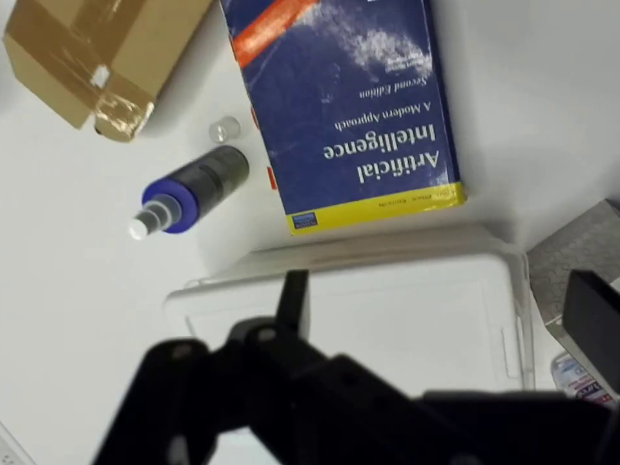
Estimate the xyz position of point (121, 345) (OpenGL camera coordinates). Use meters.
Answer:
(-0.256, -0.154, -0.667)

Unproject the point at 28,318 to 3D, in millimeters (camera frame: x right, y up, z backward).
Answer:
(-385, -118, -684)

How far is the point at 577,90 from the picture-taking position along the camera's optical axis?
423mm

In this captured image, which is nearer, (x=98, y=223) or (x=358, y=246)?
(x=358, y=246)

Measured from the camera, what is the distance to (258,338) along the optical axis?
0.375ft

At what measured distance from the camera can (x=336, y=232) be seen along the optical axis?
0.530m

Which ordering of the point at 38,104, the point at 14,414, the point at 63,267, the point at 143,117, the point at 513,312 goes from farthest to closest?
1. the point at 14,414
2. the point at 63,267
3. the point at 38,104
4. the point at 143,117
5. the point at 513,312

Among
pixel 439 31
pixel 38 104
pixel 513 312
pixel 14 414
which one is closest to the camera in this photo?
pixel 513 312

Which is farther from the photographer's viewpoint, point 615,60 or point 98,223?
point 98,223

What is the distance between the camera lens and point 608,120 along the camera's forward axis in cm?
42.6

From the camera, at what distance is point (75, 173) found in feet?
1.893

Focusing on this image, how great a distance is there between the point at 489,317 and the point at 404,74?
0.226 m

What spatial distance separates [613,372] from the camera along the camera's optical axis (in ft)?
0.413

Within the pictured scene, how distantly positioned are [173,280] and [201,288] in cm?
15.9

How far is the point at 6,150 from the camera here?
58.6cm

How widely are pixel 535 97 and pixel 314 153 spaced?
21.5 centimetres

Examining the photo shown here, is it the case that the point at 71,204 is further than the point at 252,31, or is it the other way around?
the point at 71,204

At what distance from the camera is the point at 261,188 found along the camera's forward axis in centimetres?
53.2

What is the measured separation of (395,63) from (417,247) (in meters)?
0.168

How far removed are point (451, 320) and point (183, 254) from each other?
33.4 centimetres

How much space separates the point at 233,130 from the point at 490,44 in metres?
0.268

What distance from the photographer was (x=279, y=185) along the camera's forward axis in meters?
0.482

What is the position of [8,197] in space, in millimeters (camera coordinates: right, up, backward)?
(-367, 43, -612)
